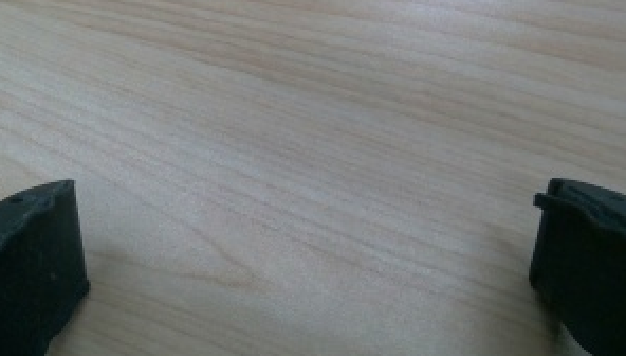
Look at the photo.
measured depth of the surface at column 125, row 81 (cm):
11.4
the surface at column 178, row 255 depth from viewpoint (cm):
9.6
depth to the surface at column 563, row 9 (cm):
13.6
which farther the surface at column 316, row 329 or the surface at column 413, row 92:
surface at column 413, row 92
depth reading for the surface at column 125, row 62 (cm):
11.6
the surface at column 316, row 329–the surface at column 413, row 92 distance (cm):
6.3
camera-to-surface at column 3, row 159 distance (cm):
10.2
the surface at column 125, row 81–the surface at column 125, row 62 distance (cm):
0.6
